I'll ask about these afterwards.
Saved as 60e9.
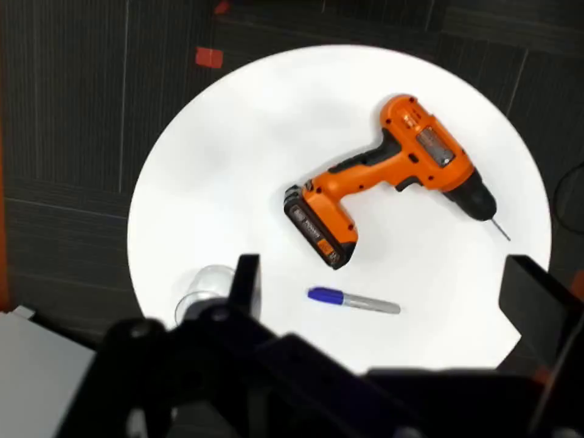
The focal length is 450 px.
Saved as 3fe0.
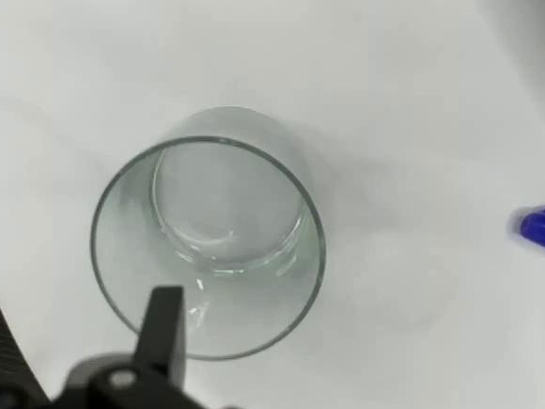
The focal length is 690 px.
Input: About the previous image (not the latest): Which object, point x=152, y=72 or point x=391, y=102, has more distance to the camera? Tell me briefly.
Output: Of point x=152, y=72 and point x=391, y=102, the one with the larger depth is point x=152, y=72.
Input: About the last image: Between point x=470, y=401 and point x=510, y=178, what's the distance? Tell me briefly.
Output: The vector from point x=470, y=401 to point x=510, y=178 has a length of 11.4 cm.
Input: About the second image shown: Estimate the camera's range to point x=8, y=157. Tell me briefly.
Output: The range from the camera to point x=8, y=157 is 31.3 cm.
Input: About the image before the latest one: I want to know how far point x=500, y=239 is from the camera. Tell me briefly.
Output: In camera coordinates, point x=500, y=239 has a depth of 62.2 cm.
